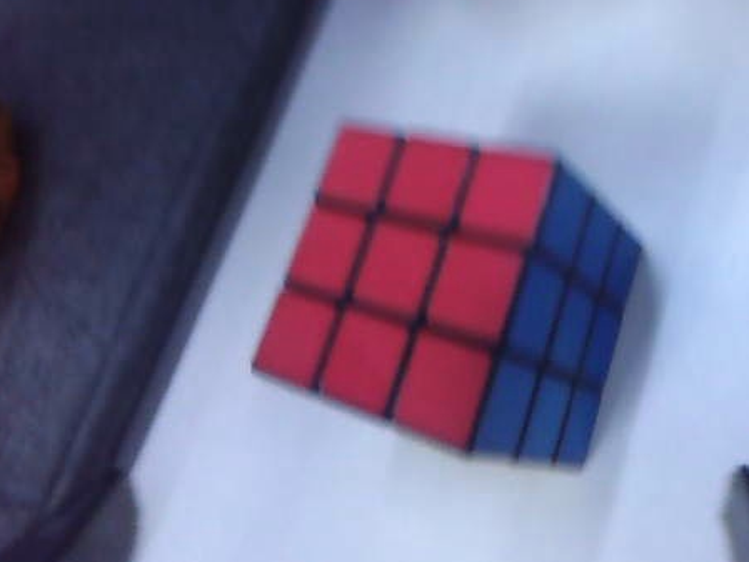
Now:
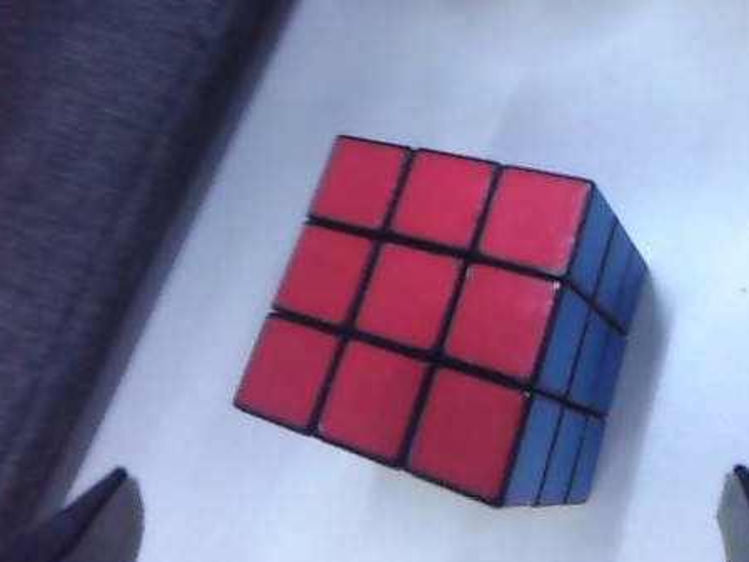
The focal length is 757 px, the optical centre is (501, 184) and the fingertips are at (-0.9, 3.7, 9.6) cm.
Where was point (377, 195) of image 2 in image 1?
[373, 180]
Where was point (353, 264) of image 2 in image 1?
[352, 242]
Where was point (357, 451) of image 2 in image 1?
[353, 405]
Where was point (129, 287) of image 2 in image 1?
[185, 273]
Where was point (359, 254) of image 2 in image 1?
[356, 232]
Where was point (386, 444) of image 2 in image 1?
[375, 399]
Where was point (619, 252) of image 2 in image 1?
[601, 230]
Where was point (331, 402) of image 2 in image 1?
[330, 364]
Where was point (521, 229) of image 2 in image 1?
[495, 208]
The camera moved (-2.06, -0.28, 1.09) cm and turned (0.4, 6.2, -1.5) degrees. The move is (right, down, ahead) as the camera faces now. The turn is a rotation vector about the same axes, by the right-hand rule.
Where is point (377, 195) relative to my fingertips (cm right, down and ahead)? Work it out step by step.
Same point in image 1: (373, 180)
Lens distortion: small
With the camera's turn undone = (373, 180) rotated by (-0.4, -6.2, 1.5) degrees = (287, 181)
Parallax in x = 287 - 377 = -90 px
Pixels from centre = 287 - 501 = -214 px
Depth = (focal length * move right - pixels from centre * move ahead) / parallax = (757 * (-2.06) - (-214) * 1.09) / (-90) = (-1559.42 - (-233.26)) / (-90) = -1326.16 / (-90) = 14.7 cm
Right of the camera = (x - centre x) * depth / focal length = (377 - 501) * 14.7 / 757 = -2.4 cm
Down from the camera = (y - centre y) * depth / focal length = (195 - 184) * 14.7 / 757 = 0.2 cm
From the fingertips = (right, down, depth) - fingertips = (-2.4, 0.2, 14.7) - (-0.9, 3.7, 9.6) = (-1.5, -3.5, 5.1) cm
Between the fingers? no
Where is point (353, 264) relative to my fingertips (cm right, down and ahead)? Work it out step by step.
Same point in image 1: (352, 242)
Lens distortion: small
With the camera's turn undone = (352, 242) rotated by (-0.4, -6.2, 1.5) degrees = (263, 244)
Parallax in x = 263 - 353 = -90 px
Pixels from centre = 263 - 501 = -238 px
Depth = (focal length * move right - pixels from centre * move ahead) / parallax = (757 * (-2.06) - (-238) * 1.09) / (-90) = (-1559.42 - (-259.42)) / (-90) = -1300 / (-90) = 14.4 cm
Right of the camera = (x - centre x) * depth / focal length = (353 - 501) * 14.4 / 757 = -2.8 cm
Down from the camera = (y - centre y) * depth / focal length = (264 - 184) * 14.4 / 757 = 1.5 cm
From the fingertips = (right, down, depth) - fingertips = (-2.8, 1.5, 14.4) - (-0.9, 3.7, 9.6) = (-1.9, -2.2, 4.8) cm
Between the fingers? no
